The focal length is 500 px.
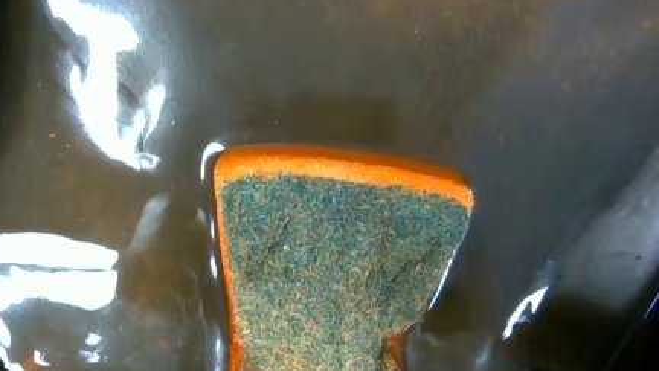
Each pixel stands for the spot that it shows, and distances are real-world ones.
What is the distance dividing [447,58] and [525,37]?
18mm

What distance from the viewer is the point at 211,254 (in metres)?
0.125

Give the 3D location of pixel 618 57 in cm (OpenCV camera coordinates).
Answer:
(6.6, -2.9, 12.5)

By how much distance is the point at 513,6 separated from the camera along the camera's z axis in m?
0.123

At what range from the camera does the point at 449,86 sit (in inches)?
4.88

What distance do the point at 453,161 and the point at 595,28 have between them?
43mm

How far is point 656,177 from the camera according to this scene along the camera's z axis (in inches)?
5.02

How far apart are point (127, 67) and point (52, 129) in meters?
0.026

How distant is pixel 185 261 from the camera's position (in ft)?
0.416

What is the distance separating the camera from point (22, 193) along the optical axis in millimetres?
125

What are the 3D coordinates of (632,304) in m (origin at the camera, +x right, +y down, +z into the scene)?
(0.075, 0.030, 0.131)

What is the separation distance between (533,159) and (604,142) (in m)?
0.017

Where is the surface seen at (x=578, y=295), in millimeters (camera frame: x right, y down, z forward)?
(62, 28, 131)

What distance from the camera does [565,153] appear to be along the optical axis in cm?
12.6

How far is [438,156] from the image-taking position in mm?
126

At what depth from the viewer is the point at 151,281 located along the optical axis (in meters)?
0.128

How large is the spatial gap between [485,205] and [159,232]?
0.274 feet
